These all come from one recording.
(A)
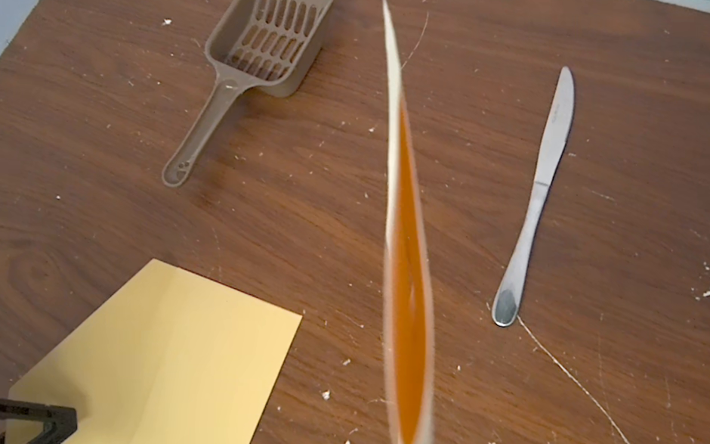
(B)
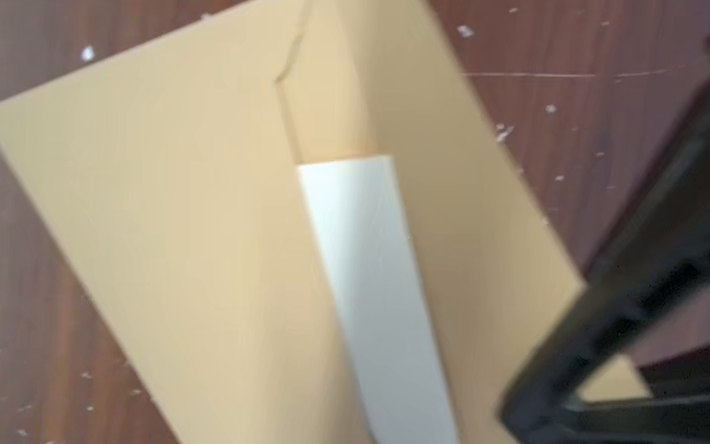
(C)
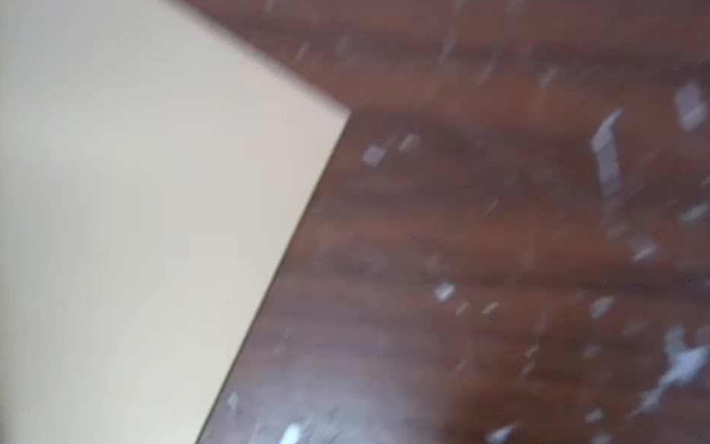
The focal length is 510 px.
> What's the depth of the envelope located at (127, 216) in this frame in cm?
13.9 cm
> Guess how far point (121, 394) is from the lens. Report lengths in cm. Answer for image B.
20.0 cm
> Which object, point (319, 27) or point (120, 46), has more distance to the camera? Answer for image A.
point (120, 46)
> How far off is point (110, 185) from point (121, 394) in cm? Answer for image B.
7.5 cm
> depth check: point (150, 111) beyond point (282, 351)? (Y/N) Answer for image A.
Y
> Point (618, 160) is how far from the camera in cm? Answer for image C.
10.9 cm
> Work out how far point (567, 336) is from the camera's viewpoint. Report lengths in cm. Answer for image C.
11.0 cm
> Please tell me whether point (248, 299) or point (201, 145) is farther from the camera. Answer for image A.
point (201, 145)
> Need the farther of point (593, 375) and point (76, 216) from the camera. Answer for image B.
point (76, 216)
